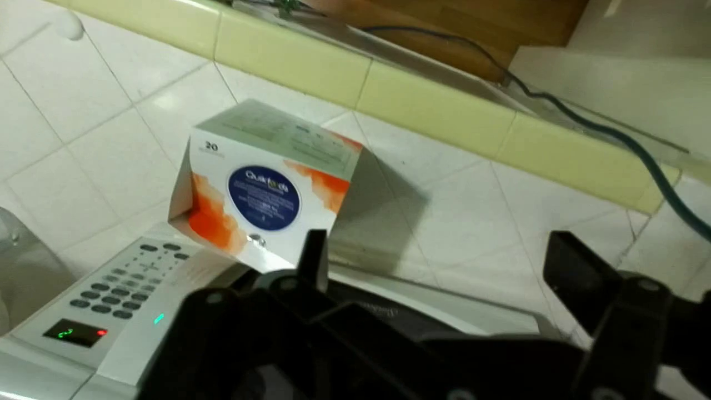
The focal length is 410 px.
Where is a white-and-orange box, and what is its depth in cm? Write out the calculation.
Location: (263, 184)
Opposite edges: (184, 156), (335, 217)
Span in the image = √((335 − 184)² + (217 − 156)²) = 163 px
True span ≈ 13.2 cm
Depth = focal length × true span ÷ span in the image = 410 × 13.2 ÷ 163 = 33.2 cm
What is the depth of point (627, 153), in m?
0.412
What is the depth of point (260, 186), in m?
0.341
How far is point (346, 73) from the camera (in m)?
0.409
